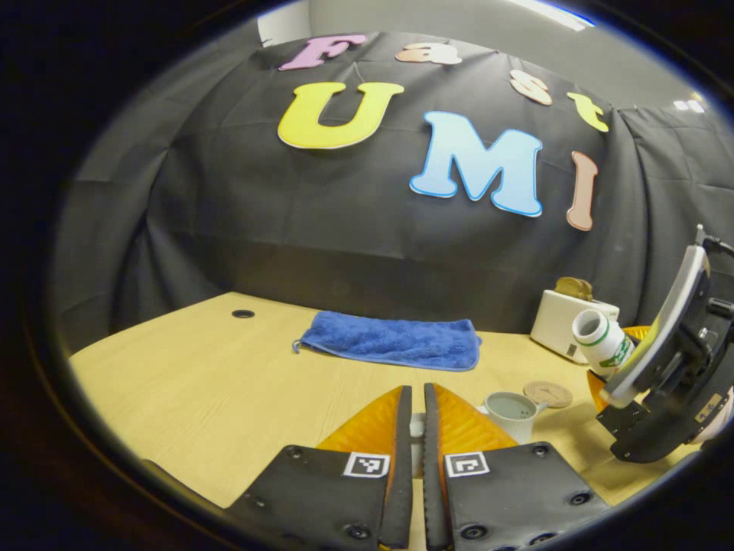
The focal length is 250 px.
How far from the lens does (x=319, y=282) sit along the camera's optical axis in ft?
2.18

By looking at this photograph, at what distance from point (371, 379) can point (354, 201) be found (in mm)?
486

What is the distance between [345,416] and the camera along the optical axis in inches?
9.80

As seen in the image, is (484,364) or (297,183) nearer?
(484,364)

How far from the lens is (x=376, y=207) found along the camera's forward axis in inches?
24.57

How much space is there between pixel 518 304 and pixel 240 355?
718 mm

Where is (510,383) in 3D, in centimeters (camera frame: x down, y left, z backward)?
(22.0, -24.4, -34.4)

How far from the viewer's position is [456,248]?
624 mm

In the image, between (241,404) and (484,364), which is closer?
(241,404)

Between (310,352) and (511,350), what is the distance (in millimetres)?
467

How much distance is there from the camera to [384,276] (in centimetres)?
65.0

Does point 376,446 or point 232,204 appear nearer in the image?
point 376,446

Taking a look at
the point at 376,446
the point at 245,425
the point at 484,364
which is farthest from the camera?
the point at 484,364

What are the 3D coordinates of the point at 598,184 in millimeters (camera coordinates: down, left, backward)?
(-415, -834, -550)

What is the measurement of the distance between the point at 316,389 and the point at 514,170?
30.85 inches

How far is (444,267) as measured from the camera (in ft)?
2.08

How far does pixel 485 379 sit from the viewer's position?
1.188 ft

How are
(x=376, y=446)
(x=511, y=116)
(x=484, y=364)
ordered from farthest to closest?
(x=511, y=116), (x=484, y=364), (x=376, y=446)

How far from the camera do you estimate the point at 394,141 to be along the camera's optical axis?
0.60 m

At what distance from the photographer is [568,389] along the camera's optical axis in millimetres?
290

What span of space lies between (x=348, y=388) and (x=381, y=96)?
0.83 meters

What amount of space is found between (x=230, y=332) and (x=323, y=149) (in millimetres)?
560

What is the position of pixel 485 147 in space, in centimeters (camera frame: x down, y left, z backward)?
(-44.7, -32.9, -58.7)
